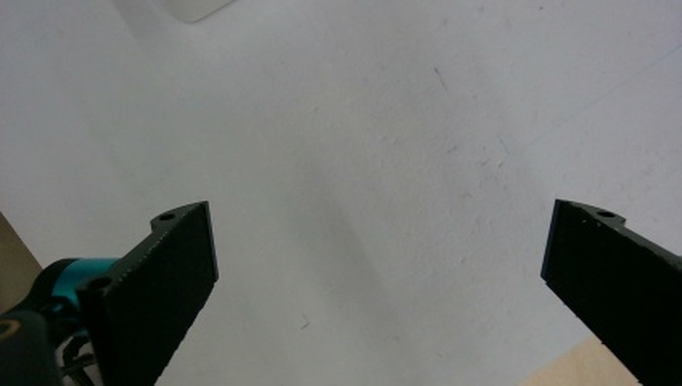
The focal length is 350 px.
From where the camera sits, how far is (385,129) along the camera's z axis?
192mm

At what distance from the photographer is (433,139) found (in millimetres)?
194

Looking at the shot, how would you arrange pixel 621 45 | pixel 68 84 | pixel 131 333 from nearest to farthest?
pixel 131 333
pixel 68 84
pixel 621 45

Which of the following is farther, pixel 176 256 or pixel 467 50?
pixel 467 50

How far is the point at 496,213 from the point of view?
19.9 centimetres

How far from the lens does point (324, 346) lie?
196 mm

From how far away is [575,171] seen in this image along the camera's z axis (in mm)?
202

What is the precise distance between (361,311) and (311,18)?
6.40 inches

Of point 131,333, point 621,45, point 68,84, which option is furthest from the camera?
point 621,45

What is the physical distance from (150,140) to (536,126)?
21.3 cm

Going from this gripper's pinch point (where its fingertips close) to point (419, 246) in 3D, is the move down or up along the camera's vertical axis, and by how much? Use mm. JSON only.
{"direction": "down", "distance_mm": 24}

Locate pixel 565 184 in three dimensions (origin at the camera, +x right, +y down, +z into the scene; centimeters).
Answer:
(13.0, -0.5, 20.2)

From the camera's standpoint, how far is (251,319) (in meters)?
0.19

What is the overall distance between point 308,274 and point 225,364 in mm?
68

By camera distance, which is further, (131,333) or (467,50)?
(467,50)

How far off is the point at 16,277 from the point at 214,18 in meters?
0.17

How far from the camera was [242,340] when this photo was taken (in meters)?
0.19

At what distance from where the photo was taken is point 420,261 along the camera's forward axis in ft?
0.65

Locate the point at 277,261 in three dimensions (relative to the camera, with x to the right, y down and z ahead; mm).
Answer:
(-34, 38, 192)

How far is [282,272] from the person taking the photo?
19.2cm

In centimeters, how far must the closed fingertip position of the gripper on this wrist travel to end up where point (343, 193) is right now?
8.0

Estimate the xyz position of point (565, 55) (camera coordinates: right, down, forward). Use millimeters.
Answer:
(128, -78, 198)

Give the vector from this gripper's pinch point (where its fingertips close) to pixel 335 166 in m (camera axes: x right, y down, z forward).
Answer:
(-0.012, -0.021, 0.079)

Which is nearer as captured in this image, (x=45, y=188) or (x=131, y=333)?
(x=131, y=333)

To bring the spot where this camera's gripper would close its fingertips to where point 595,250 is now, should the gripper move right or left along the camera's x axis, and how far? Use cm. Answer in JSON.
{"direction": "right", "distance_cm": 5.0}

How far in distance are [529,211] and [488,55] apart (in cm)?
9.2

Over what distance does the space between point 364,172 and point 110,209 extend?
0.14m
